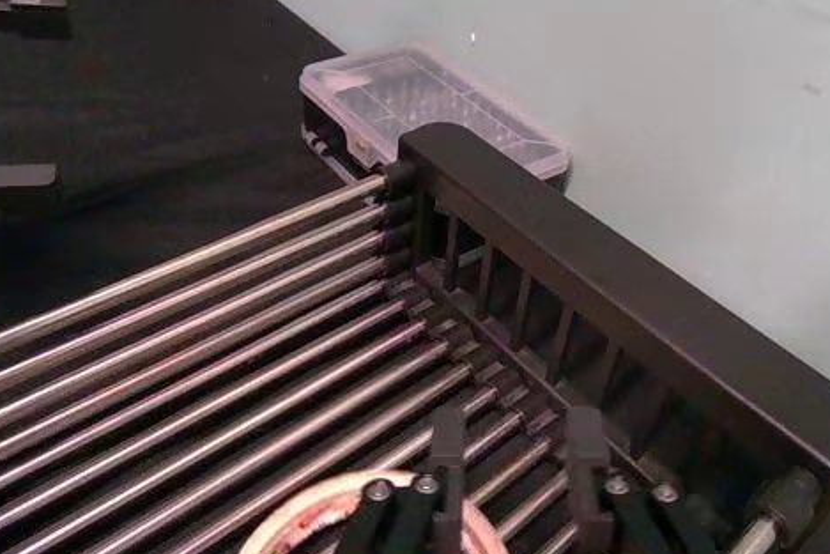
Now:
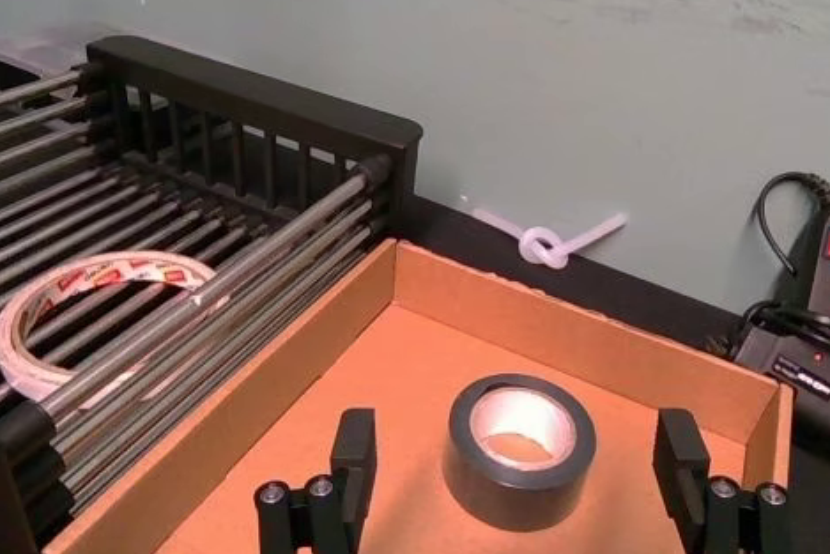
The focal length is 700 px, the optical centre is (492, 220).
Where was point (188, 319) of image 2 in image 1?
out of view
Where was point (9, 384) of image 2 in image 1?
out of view
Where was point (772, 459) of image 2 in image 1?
out of view
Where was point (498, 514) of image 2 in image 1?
out of view
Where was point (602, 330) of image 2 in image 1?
out of view
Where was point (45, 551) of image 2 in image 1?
out of view
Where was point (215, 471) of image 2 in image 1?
out of view
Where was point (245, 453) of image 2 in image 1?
out of view
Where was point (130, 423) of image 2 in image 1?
out of view
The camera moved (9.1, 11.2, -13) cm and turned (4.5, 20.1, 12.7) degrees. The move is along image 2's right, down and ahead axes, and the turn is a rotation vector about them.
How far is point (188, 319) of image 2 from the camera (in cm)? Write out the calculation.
Match in image 1: out of view, so can't triangulate
Depth by eye ≈ 24.0 cm
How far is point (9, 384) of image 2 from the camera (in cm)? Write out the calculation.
Match in image 1: out of view, so can't triangulate
Depth by eye ≈ 28.8 cm
